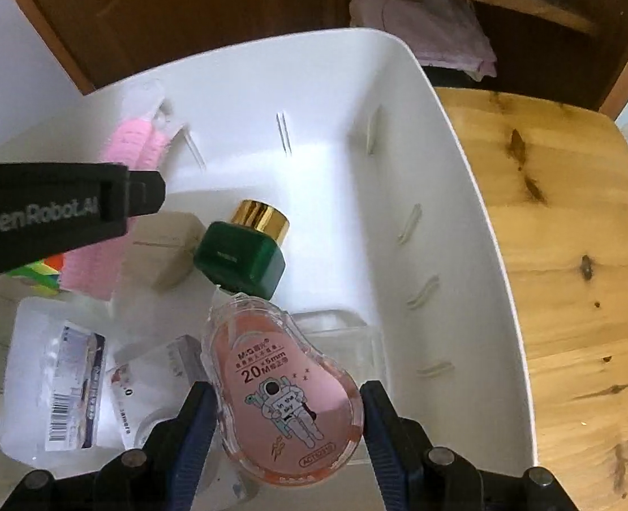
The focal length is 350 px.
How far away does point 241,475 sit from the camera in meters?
0.135

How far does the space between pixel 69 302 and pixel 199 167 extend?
0.431 ft

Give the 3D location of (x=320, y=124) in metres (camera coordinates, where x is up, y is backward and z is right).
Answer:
(0.083, -0.210, 0.005)

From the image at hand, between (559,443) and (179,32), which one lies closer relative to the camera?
(559,443)

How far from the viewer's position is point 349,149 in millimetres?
224

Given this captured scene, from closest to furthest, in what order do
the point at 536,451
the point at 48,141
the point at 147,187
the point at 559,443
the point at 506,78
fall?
the point at 536,451, the point at 147,187, the point at 559,443, the point at 48,141, the point at 506,78

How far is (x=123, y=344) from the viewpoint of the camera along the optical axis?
183 mm

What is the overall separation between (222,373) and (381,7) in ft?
2.582

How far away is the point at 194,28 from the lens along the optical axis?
0.843 meters

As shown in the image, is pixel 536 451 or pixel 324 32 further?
pixel 324 32

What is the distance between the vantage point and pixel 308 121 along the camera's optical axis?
0.679ft

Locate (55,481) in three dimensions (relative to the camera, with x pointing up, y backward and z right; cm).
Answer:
(-5.4, -5.5, -6.5)

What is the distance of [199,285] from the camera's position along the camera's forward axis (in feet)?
0.636

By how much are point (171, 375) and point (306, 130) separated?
0.164 m

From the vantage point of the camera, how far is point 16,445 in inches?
4.18

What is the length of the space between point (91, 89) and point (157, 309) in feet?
3.915

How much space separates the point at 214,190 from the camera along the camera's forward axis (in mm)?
222

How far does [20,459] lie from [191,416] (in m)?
0.124

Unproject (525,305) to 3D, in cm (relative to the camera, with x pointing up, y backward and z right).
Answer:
(-2.5, -17.7, 12.5)

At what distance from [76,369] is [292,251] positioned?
0.139m

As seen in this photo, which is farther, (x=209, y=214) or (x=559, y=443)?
(x=209, y=214)

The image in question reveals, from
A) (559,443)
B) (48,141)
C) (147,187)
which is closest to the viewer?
(147,187)

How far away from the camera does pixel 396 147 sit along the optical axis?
0.183 meters
